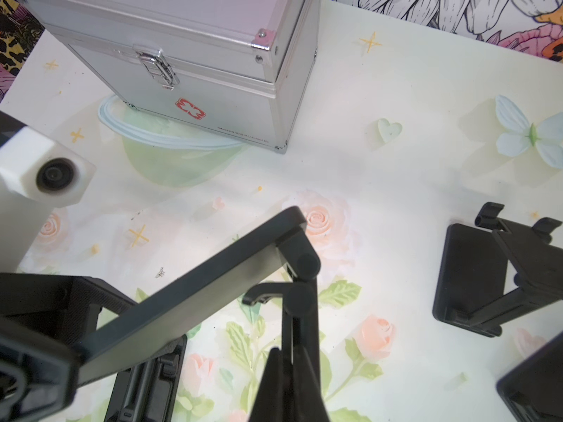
### Kindly provide the distance between point x=260, y=185 and the phone stand near x=193, y=289. In cm, please. Digits only.
24.9

### How far is the phone stand near x=193, y=289 from where the picture was taken? In cm, please. Digits only.
8.6

### Tell me how far into the scene point x=260, y=185 sits, measured from the camera. In cm, please. Digits only.
32.8

### Please report how much more distance separates the camera from point x=291, y=39 than from point x=69, y=324. In cm, please. Digits only.
6.6

### What's the distance from my viewpoint to point x=420, y=263? In cm, please. Digits only.
29.6

### Depth to point x=75, y=106, please. In cm, please. Digits only.
37.5

### How far is point x=430, y=57 beyond point x=258, y=61 as seen from the camera? In cm, please. Digits only.
15.6

